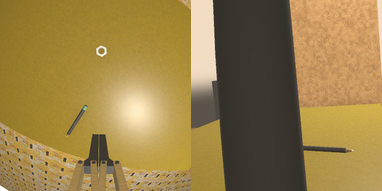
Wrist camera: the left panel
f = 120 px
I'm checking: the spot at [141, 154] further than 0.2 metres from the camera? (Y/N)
Y
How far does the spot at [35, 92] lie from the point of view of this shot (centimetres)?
It's 33.7 centimetres away.
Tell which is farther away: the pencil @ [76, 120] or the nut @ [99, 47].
The pencil is deeper.
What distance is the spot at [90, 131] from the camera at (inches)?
Roughly 14.3 inches.
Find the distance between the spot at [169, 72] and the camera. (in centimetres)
29.7 centimetres from the camera.
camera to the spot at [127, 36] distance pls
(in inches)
It's roughly 11.0 inches from the lens.
